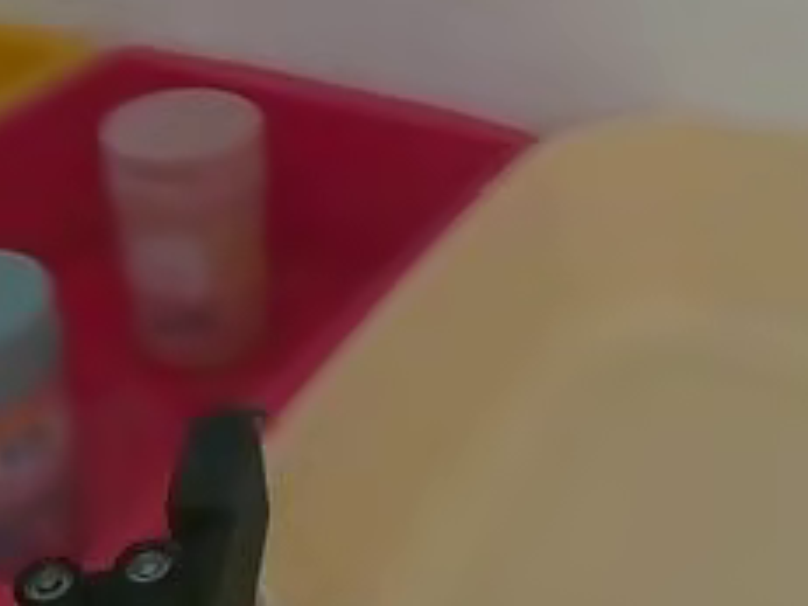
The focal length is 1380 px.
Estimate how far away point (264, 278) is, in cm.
46.0
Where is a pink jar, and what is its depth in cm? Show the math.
Pixel: (183, 152)
Edge pixels: (183, 89), (183, 366)
Size in pixels = 366 - 89 = 277 px
Physical size ≈ 9.0 cm
Depth = focal length × physical size / size in pixels = 1380 × 9.0 / 277 = 44.8 cm
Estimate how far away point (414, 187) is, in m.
0.48
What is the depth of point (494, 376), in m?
0.42
